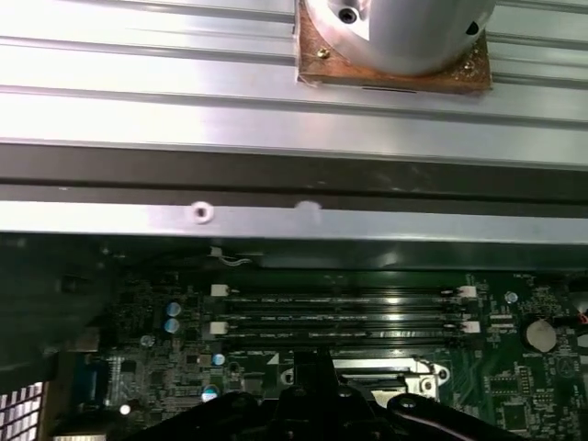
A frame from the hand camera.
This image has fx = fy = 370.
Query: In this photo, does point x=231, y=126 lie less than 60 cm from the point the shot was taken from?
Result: yes
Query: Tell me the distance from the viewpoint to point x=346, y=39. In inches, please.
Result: Approximately 10.5 in.
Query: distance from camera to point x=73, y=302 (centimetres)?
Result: The depth is 13.7 cm.
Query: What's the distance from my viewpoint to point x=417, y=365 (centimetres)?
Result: Approximately 21.9 cm.
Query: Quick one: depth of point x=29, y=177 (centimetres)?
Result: Estimated at 7.5 cm.
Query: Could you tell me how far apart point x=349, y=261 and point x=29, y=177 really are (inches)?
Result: I get 6.6 in.
